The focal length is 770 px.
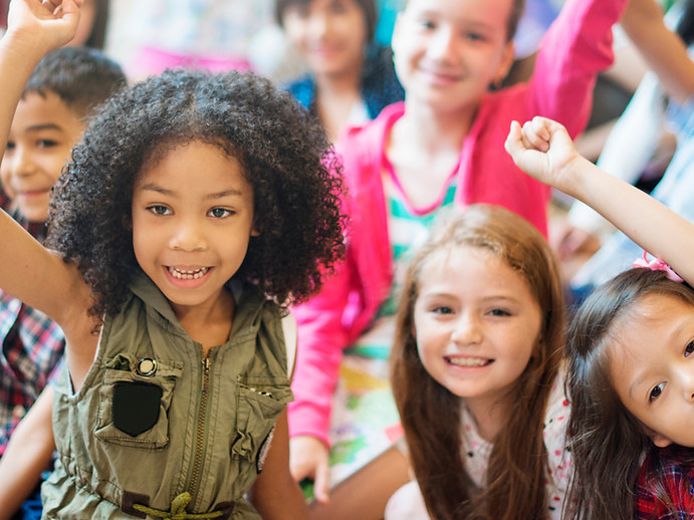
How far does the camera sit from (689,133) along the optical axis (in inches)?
62.9

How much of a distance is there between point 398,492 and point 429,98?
69cm

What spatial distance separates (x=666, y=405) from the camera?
0.93 meters

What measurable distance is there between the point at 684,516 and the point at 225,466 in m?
0.58

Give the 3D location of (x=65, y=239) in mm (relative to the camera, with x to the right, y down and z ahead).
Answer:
(-346, -25, 942)

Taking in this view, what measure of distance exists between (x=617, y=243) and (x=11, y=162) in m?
1.19

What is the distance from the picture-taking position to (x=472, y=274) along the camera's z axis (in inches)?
43.4

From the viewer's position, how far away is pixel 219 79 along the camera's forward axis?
98 centimetres

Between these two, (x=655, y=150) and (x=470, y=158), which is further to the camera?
(x=655, y=150)

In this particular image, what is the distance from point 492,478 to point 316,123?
56 cm

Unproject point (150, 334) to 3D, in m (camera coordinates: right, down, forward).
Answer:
(-0.25, 0.10, 0.98)

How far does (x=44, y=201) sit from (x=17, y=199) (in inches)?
2.3

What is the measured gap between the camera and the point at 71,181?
3.10 ft

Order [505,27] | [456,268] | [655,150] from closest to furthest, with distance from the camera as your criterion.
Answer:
[456,268], [505,27], [655,150]

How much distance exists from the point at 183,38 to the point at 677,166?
1.32 metres

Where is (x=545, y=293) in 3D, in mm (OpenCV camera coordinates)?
(290, 49, 1143)

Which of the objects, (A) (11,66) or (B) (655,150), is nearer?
(A) (11,66)

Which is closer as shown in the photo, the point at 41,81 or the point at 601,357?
the point at 601,357

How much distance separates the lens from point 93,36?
75.1 inches

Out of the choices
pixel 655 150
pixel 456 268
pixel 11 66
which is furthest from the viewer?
pixel 655 150

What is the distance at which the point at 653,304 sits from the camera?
37.7 inches

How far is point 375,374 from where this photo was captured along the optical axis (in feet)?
4.74

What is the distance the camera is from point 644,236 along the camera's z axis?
0.91 metres
